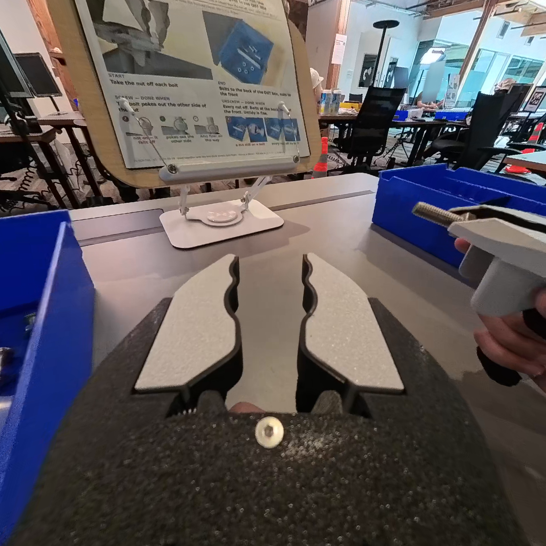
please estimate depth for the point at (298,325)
Approx. 10.6 in.
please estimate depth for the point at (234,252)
Approx. 15.3 in.
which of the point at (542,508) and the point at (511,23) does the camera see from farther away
The point at (511,23).
